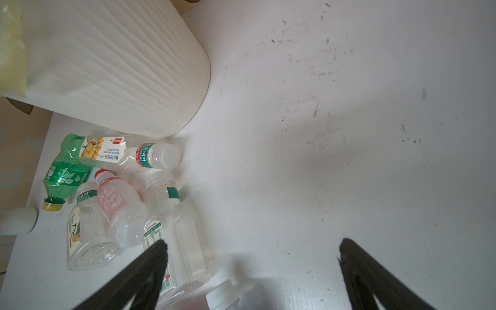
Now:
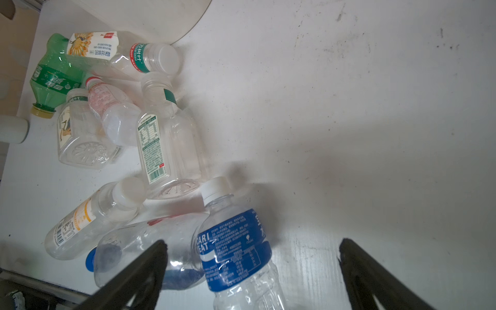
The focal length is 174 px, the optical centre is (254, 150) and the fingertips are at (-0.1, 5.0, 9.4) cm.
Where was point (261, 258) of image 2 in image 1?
out of view
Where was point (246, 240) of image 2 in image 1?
out of view
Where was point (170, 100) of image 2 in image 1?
[173, 197]
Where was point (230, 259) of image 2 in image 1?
out of view
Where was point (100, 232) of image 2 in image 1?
out of view
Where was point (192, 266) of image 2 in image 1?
out of view
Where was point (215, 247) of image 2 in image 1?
out of view
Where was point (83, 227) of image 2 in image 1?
out of view
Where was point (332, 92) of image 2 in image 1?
[320, 182]
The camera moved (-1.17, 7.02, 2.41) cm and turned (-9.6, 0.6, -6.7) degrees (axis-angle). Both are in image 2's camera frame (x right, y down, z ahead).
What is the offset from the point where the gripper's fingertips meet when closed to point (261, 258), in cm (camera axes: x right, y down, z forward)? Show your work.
Same point in image 1: out of view, so can't triangulate
Depth by eye ≈ 15.1 cm
Right of the camera ≈ 0.6 cm
Down from the camera ≈ 8.8 cm
Offset = (right, down, depth) - fingertips = (0.6, 8.8, 15.1) - (-0.1, 5.0, 9.4) = (0.7, 3.8, 5.7) cm
Between the fingers? no
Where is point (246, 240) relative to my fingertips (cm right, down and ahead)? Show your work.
Same point in image 1: out of view, so can't triangulate
Depth by eye ≈ 15.0 cm
Right of the camera ≈ -0.7 cm
Down from the camera ≈ 7.2 cm
Offset = (right, down, depth) - fingertips = (-0.7, 7.2, 15.0) - (-0.1, 5.0, 9.4) = (-0.6, 2.2, 5.6) cm
Between the fingers? no
